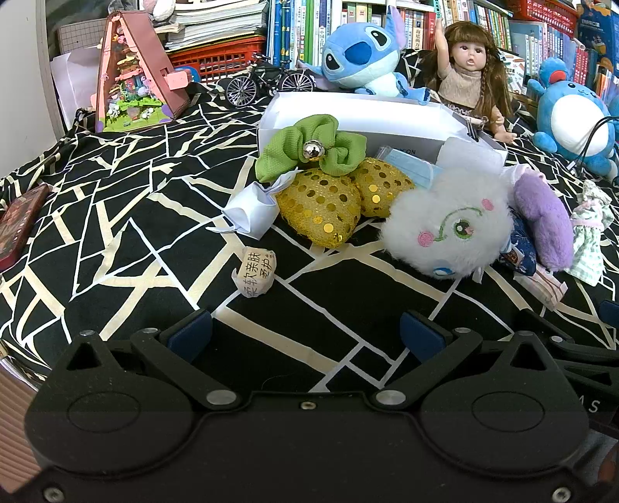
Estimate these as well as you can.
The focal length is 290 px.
### Suppose a caption reads 'the purple plush seen at <546, 221> appears on the right side of the gold sequin strawberries'. Is the caption in error?
no

### Would rotating the camera to the left push the purple plush seen at <546, 221> further from the centre of view?
yes

### To shove the black patterned cloth seen at <116, 217> toward the middle of the image, which side of it do you press on, right or left?
left

